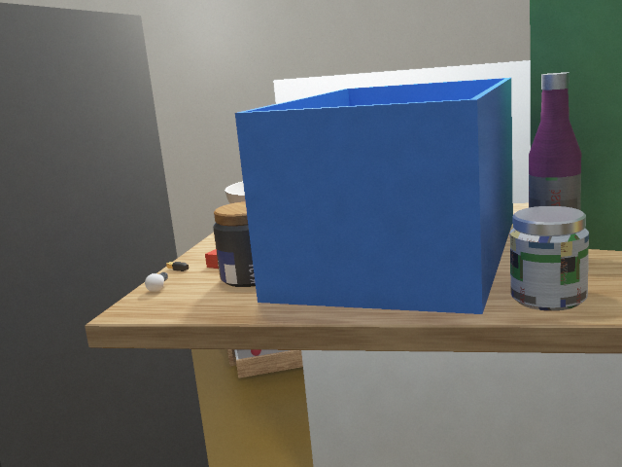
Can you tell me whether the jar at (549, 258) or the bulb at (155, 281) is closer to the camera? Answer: jar
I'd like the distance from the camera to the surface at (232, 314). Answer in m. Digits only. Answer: 0.742
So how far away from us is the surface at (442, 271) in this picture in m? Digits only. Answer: 0.678
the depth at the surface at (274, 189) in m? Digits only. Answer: 0.723
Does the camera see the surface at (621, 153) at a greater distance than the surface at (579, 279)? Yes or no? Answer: Yes.
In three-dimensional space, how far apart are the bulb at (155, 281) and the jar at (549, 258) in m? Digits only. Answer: 0.474
